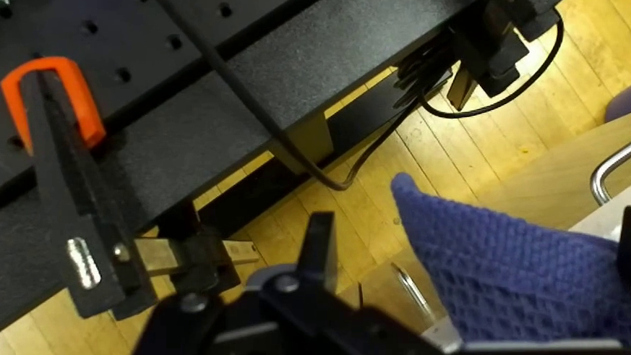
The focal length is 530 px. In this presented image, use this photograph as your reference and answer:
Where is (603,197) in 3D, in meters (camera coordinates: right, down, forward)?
(0.157, 0.011, 0.274)

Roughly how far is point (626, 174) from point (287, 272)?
0.859ft

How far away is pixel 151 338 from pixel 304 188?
904 millimetres

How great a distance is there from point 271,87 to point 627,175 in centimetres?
21.6

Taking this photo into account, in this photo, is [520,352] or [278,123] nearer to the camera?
[520,352]

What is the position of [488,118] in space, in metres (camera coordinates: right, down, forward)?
(0.344, -0.117, 1.025)

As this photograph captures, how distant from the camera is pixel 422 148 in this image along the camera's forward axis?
3.392ft

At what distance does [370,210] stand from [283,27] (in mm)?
813

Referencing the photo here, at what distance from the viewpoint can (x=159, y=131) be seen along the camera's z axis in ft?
0.80

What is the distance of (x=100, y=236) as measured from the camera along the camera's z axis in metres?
0.20

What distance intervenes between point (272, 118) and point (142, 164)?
60 mm

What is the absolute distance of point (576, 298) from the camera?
0.502ft

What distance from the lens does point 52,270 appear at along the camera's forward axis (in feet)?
0.79

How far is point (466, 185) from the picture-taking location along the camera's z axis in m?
1.02

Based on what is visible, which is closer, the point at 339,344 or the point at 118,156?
the point at 339,344

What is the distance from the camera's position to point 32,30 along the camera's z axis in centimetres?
23.9

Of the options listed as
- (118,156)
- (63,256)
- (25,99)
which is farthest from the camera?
(118,156)

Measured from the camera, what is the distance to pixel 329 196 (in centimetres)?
104.5

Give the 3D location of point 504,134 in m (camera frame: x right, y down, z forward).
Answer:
(0.377, -0.087, 1.021)

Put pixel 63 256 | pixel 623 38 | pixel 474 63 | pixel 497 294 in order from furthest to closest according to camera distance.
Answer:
pixel 623 38, pixel 474 63, pixel 63 256, pixel 497 294

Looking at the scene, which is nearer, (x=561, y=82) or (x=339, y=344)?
(x=339, y=344)

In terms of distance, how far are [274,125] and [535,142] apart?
90.7cm

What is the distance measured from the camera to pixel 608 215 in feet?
0.60
